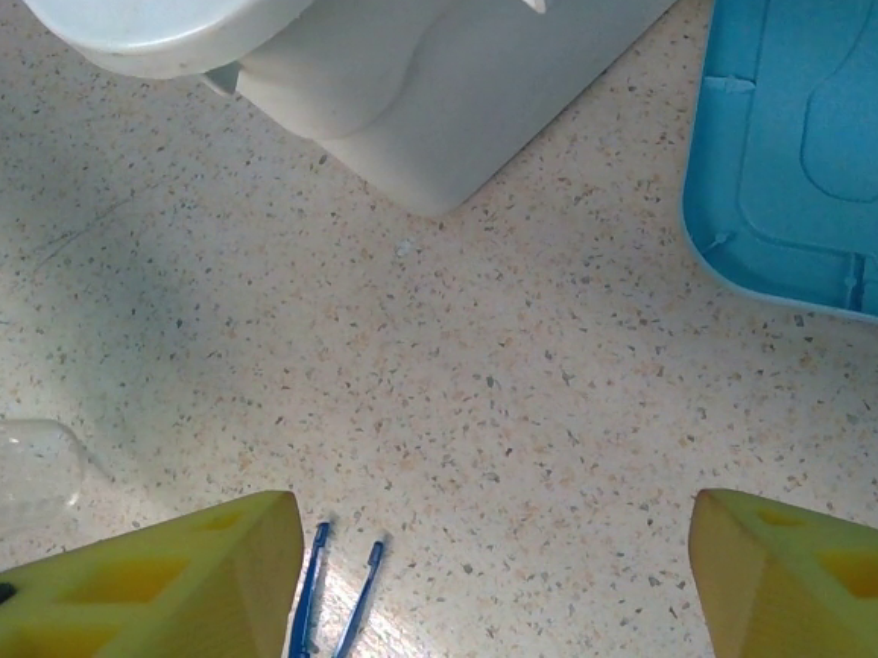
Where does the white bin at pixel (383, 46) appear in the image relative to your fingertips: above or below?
The white bin at pixel (383, 46) appears above the fingertips in the image.
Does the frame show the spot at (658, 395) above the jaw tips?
Yes.
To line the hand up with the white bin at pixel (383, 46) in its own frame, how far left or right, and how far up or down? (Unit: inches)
Shift 1.0 inches to the left and 2.5 inches up.
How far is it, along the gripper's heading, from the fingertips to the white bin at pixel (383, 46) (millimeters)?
85 millimeters in the pointing direction.
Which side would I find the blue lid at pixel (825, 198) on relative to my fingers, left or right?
Pretty sure it's right.
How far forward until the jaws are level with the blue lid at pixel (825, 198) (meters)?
That'd be 0.157 meters.
